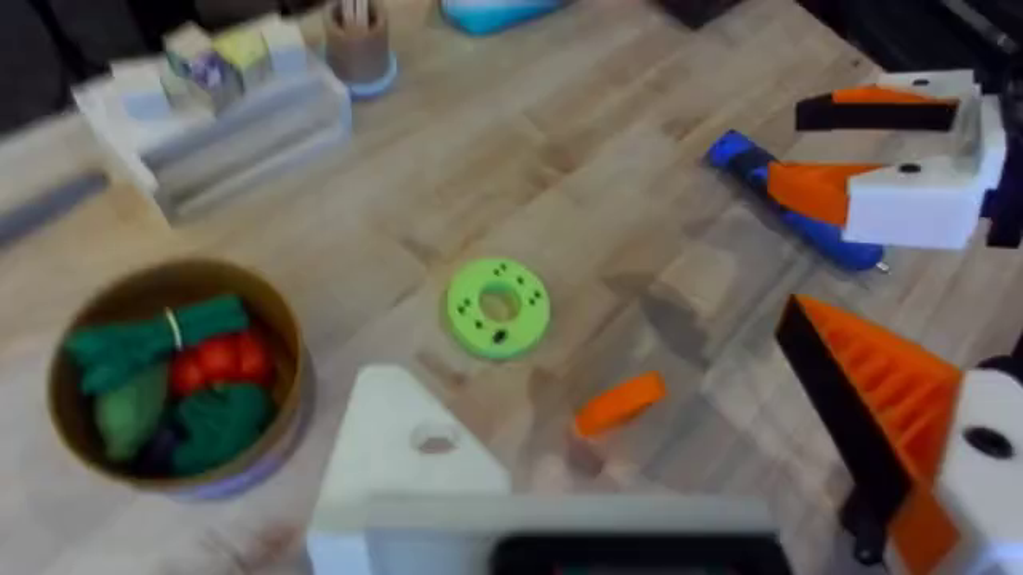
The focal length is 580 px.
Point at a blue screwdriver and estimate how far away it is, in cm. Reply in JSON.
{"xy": [737, 157], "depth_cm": 61.6}
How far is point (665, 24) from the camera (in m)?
0.74
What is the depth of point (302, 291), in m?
0.48
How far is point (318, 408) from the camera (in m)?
0.44
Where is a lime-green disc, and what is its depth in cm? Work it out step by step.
Location: (499, 336)
Endpoints: (445, 309), (549, 309)
Span in the image = 549 - 445 = 104 px
Actual span ≈ 8.9 cm
Distance = focal length × actual span / span in the image = 580 × 8.9 / 104 = 49.6 cm
